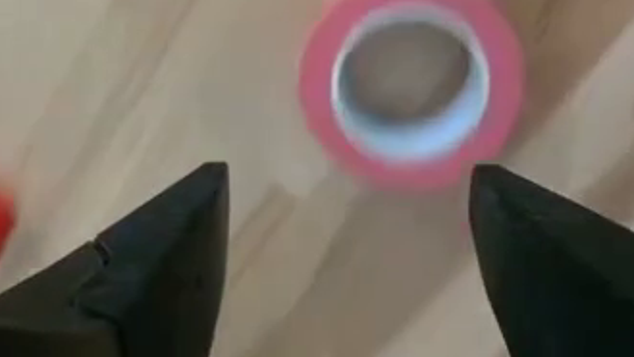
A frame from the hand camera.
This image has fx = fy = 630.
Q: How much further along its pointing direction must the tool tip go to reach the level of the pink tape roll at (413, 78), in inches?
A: 3.5 inches
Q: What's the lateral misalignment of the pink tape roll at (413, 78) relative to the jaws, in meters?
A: right: 0.026 meters
